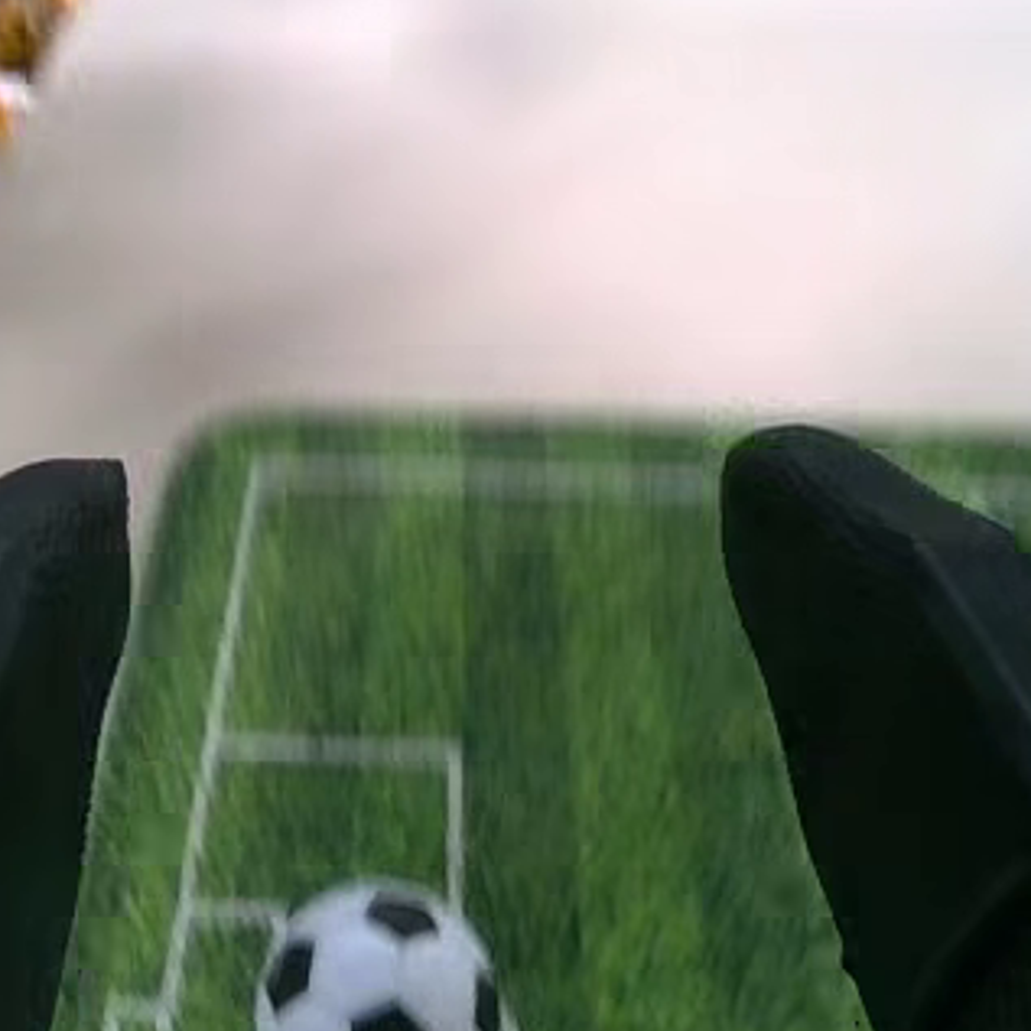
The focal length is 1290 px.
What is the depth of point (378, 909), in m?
0.15
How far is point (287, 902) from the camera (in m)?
0.15
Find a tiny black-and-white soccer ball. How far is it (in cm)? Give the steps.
Location: (378, 996)
Edges: (258, 1021), (499, 1021)
Size in pixels = 499 - 258 = 241 px
True size ≈ 2.6 cm
Depth = focal length × true size / size in pixels = 1290 × 2.6 / 241 = 13.9 cm
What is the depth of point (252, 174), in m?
0.27
